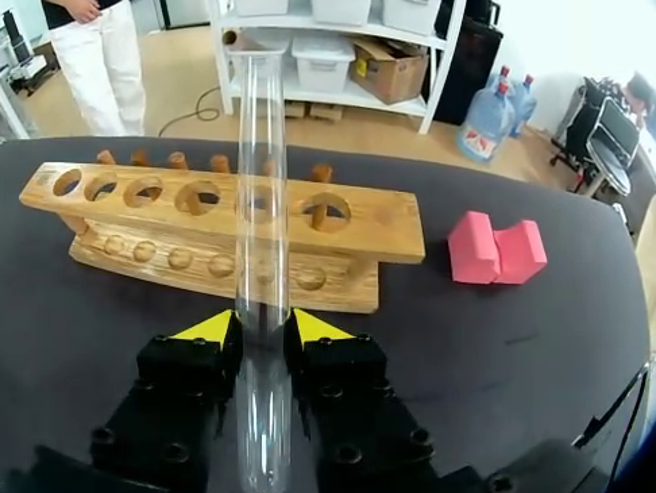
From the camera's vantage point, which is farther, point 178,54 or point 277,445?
point 178,54

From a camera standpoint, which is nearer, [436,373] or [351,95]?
[436,373]

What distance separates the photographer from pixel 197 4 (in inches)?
80.23

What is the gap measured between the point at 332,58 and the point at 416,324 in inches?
52.23

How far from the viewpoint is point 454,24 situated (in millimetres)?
929

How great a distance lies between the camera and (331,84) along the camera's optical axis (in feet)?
4.195

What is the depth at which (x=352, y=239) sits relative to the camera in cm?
11.9

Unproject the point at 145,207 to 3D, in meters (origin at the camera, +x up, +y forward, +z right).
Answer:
(0.017, 0.112, -0.084)

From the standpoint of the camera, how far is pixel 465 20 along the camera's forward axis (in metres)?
1.003

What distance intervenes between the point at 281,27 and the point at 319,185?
5.368 ft

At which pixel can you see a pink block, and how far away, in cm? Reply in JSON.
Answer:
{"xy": [492, 253], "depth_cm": 18.7}

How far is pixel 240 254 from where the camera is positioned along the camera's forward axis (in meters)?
0.100

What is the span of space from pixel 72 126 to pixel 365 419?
7.658 feet

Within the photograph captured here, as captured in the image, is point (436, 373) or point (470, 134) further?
point (470, 134)

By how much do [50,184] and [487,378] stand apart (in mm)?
330

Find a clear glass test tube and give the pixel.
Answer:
(259, 207)

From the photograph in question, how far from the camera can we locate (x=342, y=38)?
1.231 meters

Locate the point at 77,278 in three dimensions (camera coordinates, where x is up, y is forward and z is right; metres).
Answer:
(-0.034, 0.162, -0.195)

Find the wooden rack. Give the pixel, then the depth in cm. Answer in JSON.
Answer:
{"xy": [223, 224], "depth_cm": 11.5}

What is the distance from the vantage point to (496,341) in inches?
7.57
